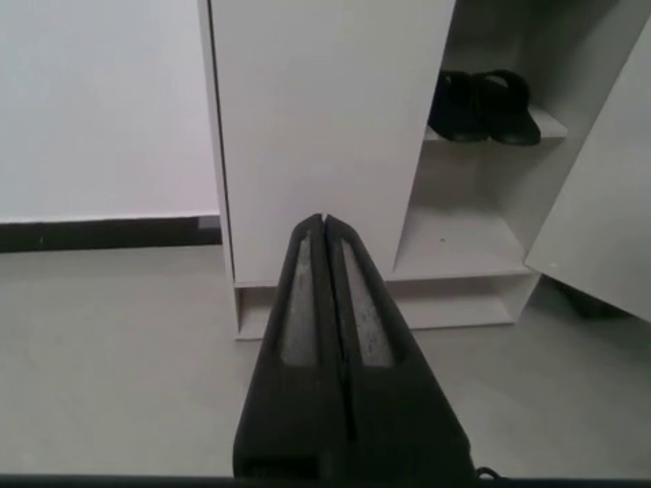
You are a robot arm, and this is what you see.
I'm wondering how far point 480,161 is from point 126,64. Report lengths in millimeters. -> 606 millimeters
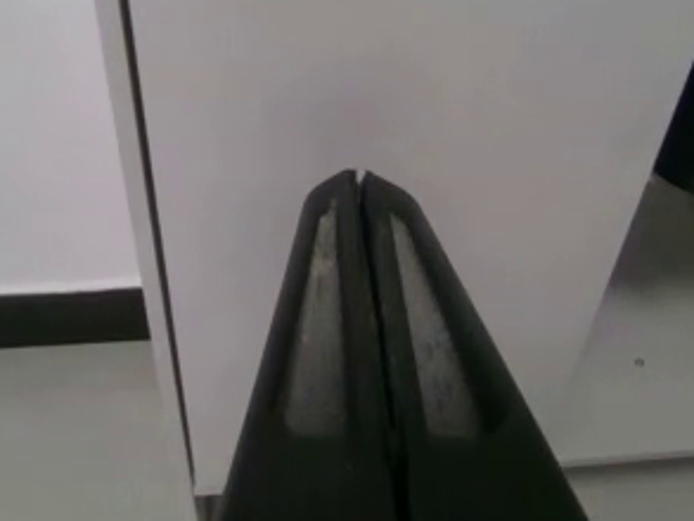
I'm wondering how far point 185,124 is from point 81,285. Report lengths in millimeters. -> 429 millimeters
